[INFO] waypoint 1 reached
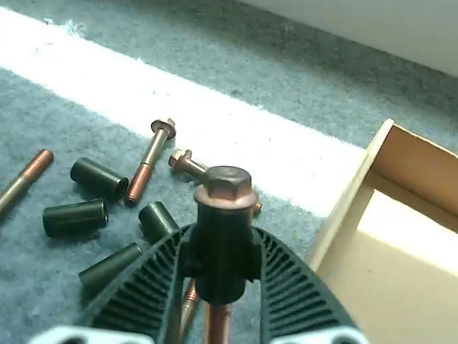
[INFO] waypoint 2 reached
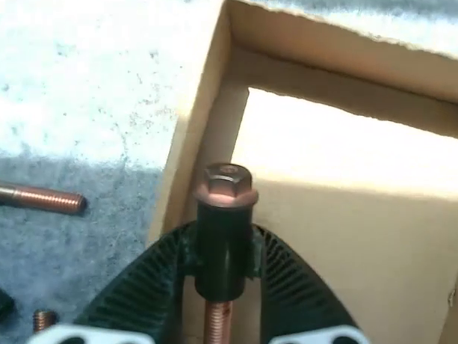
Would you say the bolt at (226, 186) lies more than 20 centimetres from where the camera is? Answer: No.
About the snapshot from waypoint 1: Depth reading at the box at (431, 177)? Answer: 25.0 centimetres.
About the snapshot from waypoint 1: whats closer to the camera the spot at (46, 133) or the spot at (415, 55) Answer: The spot at (46, 133).
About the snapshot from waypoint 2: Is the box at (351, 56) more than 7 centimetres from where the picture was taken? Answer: Yes.
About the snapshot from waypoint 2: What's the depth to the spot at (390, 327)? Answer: 16.9 centimetres.
